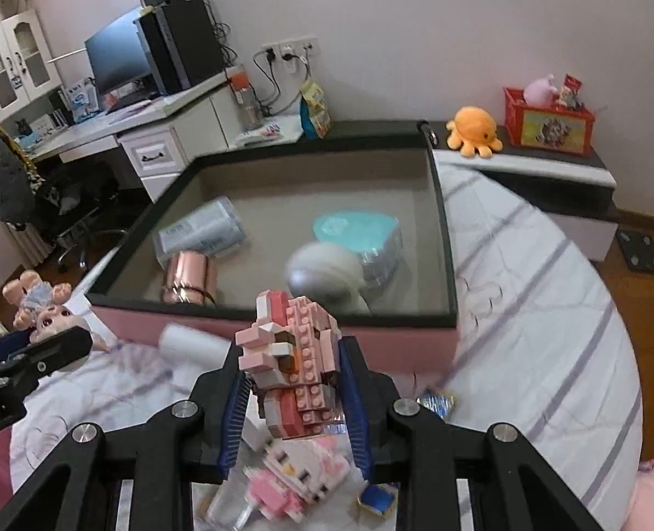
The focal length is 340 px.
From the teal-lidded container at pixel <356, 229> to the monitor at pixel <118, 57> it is 171.1 cm.
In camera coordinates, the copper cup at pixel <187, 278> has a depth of 24.1 cm.
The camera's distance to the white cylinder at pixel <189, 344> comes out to 19.0 cm.
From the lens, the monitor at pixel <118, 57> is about 119.0 cm away.
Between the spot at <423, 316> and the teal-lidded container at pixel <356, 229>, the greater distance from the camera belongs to the teal-lidded container at pixel <356, 229>.
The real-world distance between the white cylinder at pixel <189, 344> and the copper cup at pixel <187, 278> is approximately 6.9 cm.
